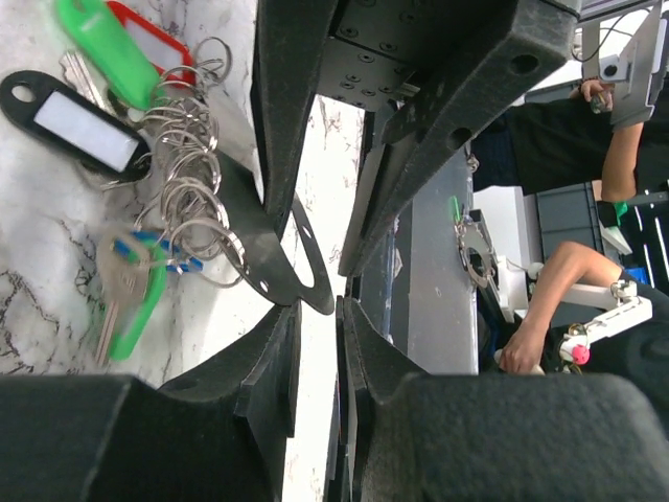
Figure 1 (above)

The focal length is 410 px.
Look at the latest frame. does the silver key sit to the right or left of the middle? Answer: left
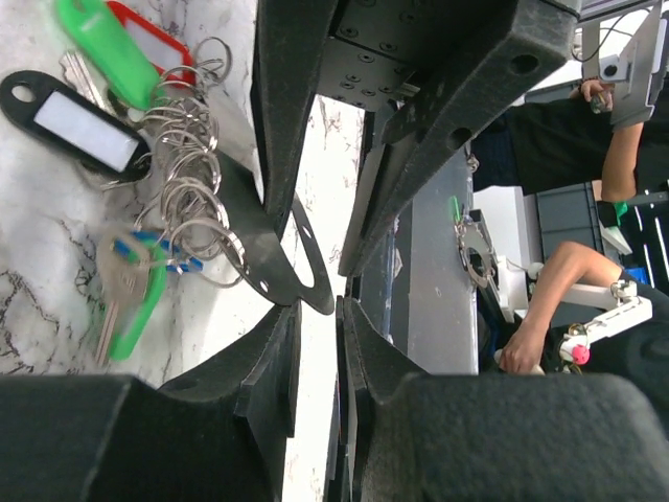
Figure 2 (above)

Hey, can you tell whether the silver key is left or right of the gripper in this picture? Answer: left
